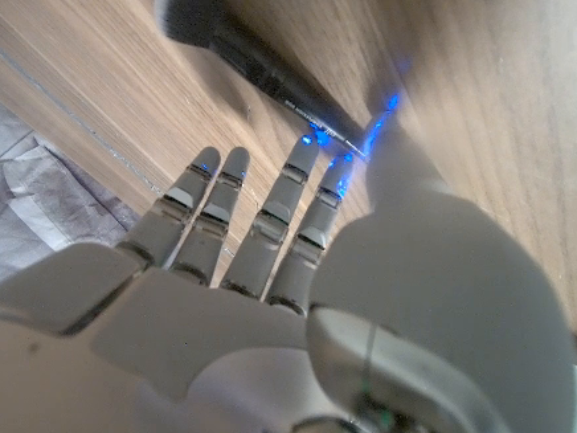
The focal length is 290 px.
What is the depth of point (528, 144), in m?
0.111
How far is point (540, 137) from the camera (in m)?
0.107
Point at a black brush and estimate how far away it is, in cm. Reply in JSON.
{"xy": [196, 21], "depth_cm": 12.8}
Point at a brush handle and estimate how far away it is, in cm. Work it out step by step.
Position in the image: (241, 48)
Opposite edges: (217, 29), (357, 145)
Size in the image = sqrt((357 - 217)**2 + (145 - 29)**2) = 182 px
True size ~ 8.3 cm
Depth = focal length * true size / size in the image = 290 * 8.3 / 182 = 13.2 cm
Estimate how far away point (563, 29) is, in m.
0.083
